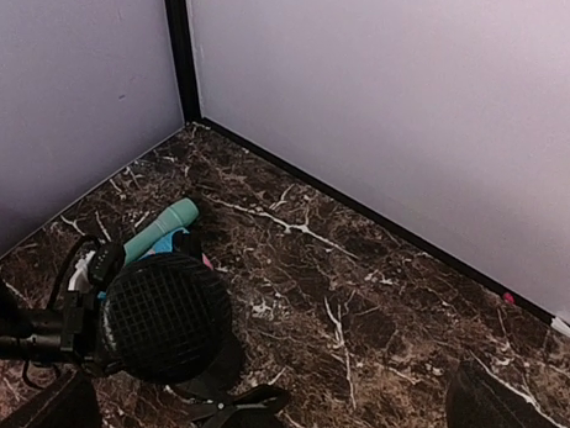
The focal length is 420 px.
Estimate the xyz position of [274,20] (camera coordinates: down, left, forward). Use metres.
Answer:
(-0.301, 0.015, 0.611)

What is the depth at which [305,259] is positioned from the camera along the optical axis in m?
0.652

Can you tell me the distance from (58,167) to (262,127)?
1.304ft

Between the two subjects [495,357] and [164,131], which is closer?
[495,357]

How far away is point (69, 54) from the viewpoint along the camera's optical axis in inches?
24.05

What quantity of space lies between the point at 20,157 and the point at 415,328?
695mm

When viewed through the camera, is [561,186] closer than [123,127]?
Yes

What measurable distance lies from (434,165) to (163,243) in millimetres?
417

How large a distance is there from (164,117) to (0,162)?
375mm

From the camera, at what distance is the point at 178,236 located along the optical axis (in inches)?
24.33

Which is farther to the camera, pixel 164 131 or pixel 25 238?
pixel 164 131

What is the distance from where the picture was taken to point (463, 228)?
2.029ft

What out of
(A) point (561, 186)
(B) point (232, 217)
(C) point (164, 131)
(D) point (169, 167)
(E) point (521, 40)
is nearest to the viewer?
(E) point (521, 40)

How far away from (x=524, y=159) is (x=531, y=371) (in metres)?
0.306

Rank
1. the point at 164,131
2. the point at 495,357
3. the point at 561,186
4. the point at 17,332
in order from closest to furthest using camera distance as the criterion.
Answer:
the point at 17,332
the point at 561,186
the point at 495,357
the point at 164,131

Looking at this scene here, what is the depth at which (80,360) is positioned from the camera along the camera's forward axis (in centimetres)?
35.5

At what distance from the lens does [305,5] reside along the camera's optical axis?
557 mm

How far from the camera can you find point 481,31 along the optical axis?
0.420m

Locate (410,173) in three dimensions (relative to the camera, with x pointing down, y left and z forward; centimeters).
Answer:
(-6.1, -19.2, 62.7)

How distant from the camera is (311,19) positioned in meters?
0.568

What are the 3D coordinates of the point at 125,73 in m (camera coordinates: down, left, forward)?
(-0.262, 0.302, 0.728)

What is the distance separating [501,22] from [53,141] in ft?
2.364

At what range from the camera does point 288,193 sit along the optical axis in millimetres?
742
